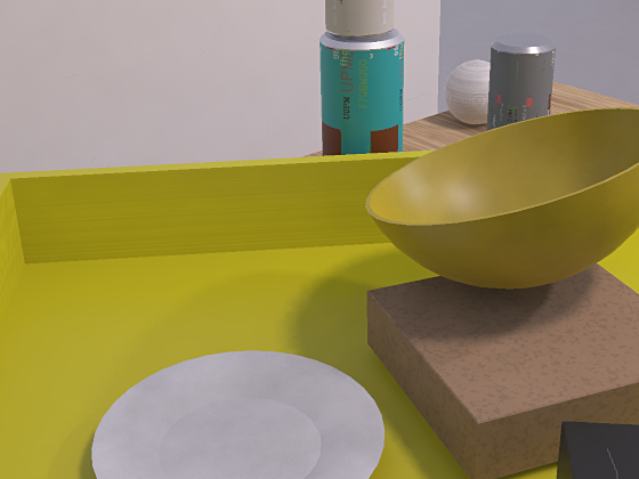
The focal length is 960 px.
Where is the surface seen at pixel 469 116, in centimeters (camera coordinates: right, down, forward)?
(15.4, -12.6, 97.7)

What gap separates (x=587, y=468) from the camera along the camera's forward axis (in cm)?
43.3

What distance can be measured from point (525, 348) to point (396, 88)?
0.274m

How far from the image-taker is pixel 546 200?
65.6 centimetres

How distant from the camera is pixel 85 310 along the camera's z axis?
0.674 meters

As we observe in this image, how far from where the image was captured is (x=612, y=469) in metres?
0.432

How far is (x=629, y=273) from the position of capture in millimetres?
704

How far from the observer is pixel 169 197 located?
0.724 meters

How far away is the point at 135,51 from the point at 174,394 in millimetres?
524

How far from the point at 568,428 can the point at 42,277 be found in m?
0.422

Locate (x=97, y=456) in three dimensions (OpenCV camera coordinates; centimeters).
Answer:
(-11.8, 11.5, 51.2)

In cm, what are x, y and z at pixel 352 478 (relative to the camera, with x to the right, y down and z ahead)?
(1.7, 12.2, 49.3)

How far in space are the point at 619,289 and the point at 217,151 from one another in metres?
0.605

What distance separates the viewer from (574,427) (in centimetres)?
45.9

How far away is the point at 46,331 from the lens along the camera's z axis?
65.1cm

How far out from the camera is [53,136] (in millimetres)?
965
